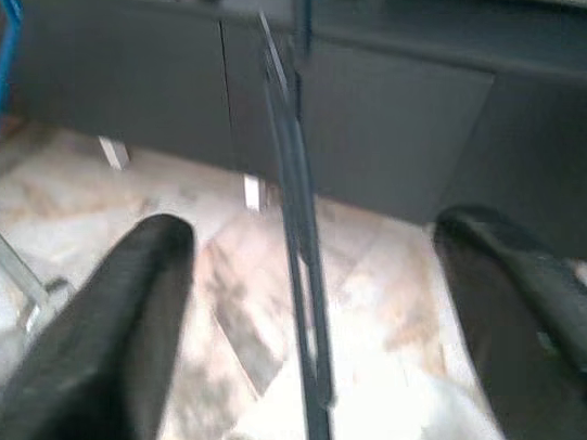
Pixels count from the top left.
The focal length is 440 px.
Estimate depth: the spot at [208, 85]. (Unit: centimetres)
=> 70.3 cm
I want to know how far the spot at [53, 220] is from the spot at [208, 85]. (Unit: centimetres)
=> 60.4 cm
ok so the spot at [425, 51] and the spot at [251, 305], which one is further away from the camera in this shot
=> the spot at [251, 305]
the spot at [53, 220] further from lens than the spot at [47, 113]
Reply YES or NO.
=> YES
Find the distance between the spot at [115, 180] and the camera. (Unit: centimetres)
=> 113.1 cm
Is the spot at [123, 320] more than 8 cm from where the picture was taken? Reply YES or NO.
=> NO
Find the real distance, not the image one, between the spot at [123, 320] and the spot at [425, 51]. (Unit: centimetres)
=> 56.9 cm
